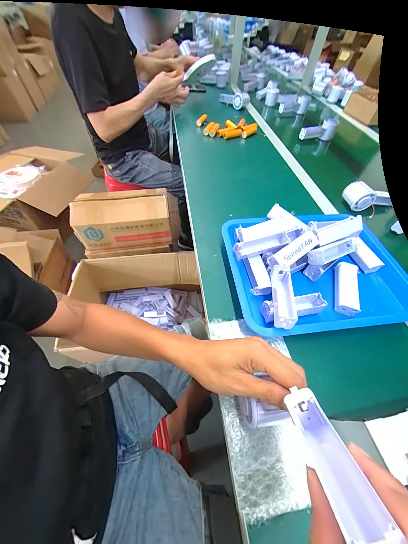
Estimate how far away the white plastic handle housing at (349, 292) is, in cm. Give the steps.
Endpoints: (345, 261), (348, 316)
Actual span ~ 10.2 cm
Span in the image = sqrt((348 - 345)**2 + (316 - 261)**2) = 55 px
Focal length ~ 200 px
Depth = focal length * actual span / span in the image = 200 * 10.2 / 55 = 37.1 cm
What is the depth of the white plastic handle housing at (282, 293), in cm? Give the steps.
Endpoints: (282, 265), (286, 329)
Actual span ~ 10.1 cm
Span in the image = sqrt((286 - 282)**2 + (329 - 265)**2) = 64 px
Depth = focal length * actual span / span in the image = 200 * 10.1 / 64 = 31.6 cm
